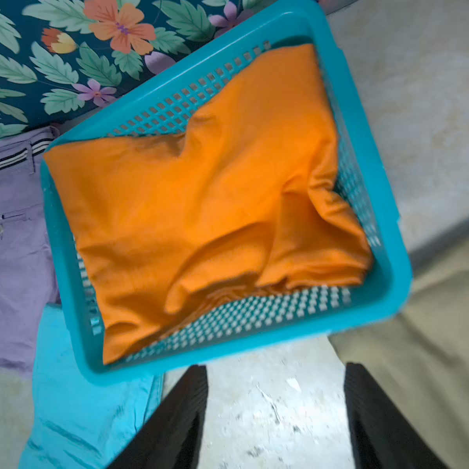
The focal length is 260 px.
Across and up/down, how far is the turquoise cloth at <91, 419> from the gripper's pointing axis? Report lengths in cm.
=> left by 24.8 cm; down by 30.7 cm
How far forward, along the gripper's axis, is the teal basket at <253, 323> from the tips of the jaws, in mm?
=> about 110 mm
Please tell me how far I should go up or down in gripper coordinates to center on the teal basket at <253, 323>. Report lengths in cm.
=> down by 8.2 cm
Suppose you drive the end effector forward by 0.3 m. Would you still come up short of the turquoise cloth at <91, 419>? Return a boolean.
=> false
